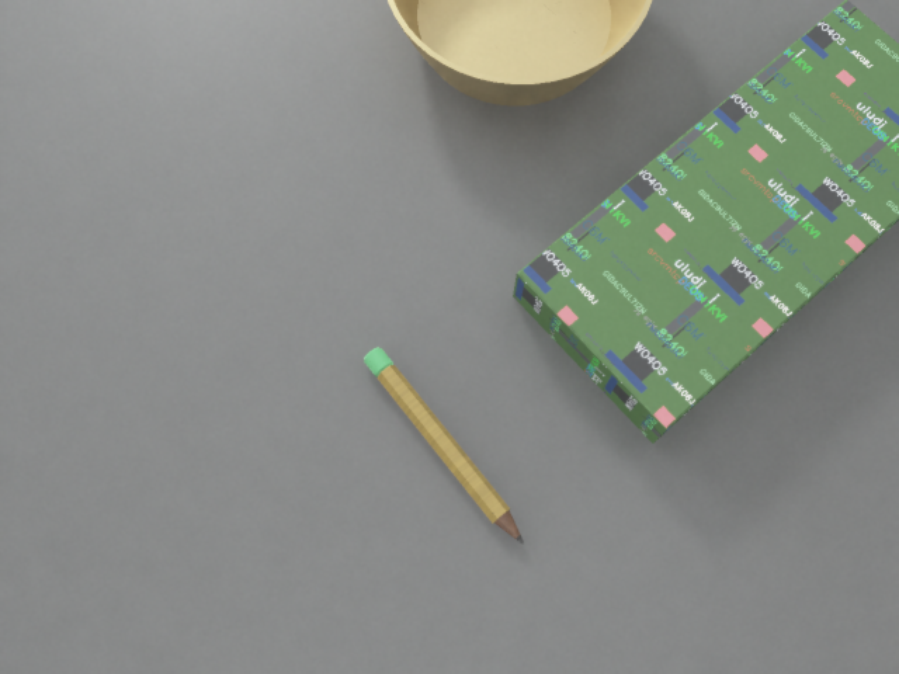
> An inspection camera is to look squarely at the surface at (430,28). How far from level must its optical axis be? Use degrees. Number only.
90
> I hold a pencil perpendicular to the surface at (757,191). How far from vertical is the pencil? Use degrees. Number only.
0
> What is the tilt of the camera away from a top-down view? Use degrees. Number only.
18
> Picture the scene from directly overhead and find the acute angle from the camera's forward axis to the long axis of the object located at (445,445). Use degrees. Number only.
38
